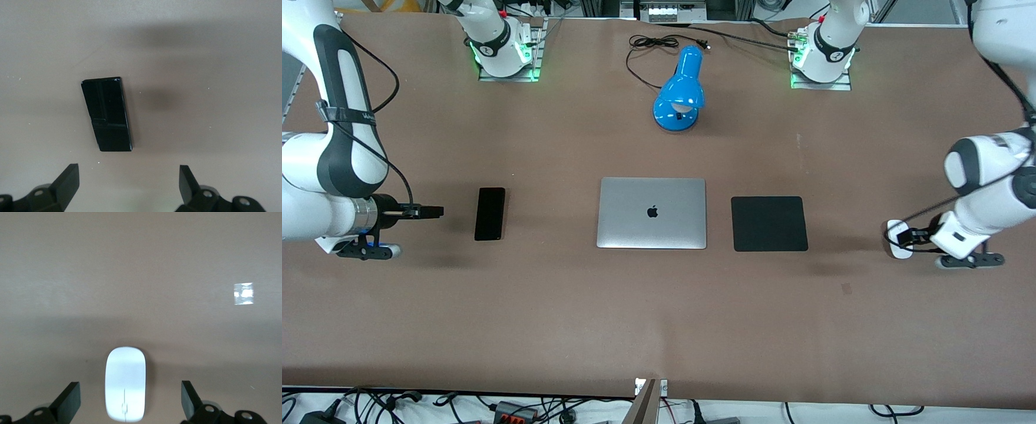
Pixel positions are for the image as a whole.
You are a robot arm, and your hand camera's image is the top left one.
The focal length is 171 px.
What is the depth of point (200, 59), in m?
0.268
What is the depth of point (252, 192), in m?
0.396
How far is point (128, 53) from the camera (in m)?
0.274
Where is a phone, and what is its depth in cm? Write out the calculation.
Pixel: (106, 114)
Opposite edges: (90, 118), (126, 112)
Size in the image = sqrt((126 - 90)**2 + (118 - 112)**2) = 36 px
Real size ~ 7.1 cm
Depth = focal length * real size / size in the image = 171 * 7.1 / 36 = 33.7 cm
